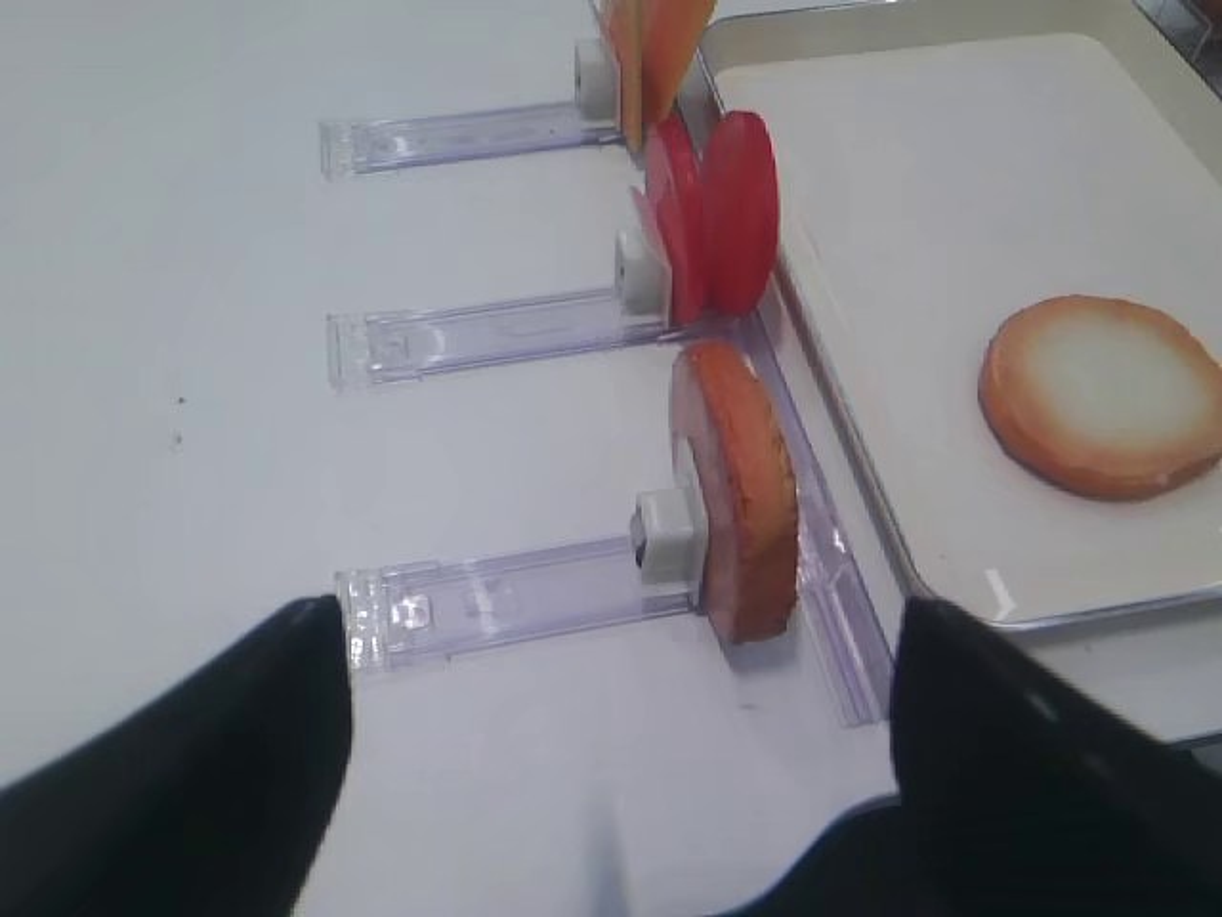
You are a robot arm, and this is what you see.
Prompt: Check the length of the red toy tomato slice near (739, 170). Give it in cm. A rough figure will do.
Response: Estimated 8 cm.

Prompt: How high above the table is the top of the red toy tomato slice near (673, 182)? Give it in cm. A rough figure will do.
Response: Its top is 8 cm up.

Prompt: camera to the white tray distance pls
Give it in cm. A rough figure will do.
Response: Maybe 48 cm.

